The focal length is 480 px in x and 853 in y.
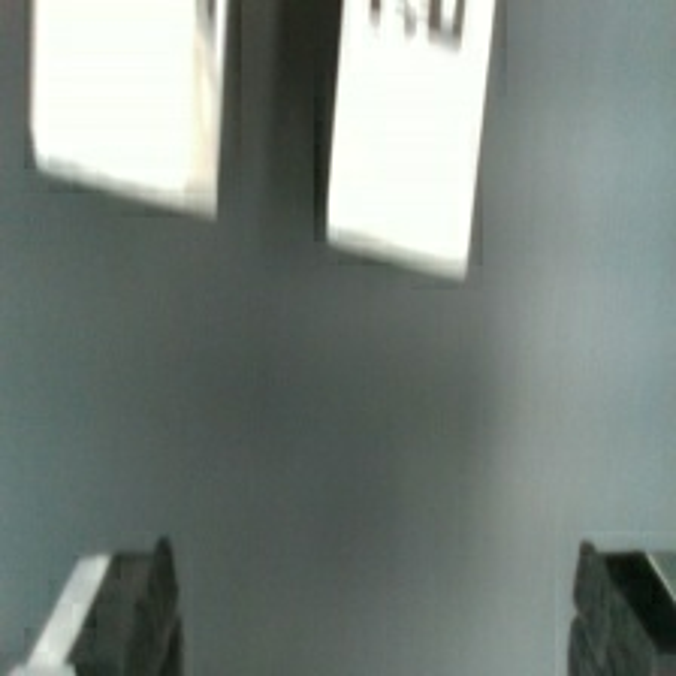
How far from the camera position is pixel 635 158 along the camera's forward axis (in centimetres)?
13.5

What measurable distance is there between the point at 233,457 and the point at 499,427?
7.7 cm

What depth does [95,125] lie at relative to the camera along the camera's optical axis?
9.6cm

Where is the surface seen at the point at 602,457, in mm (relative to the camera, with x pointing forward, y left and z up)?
(143, -77, -21)

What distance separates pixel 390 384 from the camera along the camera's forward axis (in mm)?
138

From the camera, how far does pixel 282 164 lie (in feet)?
0.426

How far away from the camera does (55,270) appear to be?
0.129 meters

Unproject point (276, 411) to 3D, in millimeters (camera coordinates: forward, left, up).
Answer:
(136, 19, -13)

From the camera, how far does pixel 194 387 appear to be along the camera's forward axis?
135 mm

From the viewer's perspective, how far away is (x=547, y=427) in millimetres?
141

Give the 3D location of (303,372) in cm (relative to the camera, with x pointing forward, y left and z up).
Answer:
(13.5, 1.1, -0.6)

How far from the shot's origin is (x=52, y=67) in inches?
3.72

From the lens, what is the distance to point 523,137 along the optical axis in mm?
132

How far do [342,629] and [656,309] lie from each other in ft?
0.349

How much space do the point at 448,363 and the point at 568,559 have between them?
0.051m

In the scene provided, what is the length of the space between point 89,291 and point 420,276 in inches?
3.60

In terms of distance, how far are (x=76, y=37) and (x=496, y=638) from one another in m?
0.138

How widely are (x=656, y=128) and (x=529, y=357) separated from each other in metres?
0.050
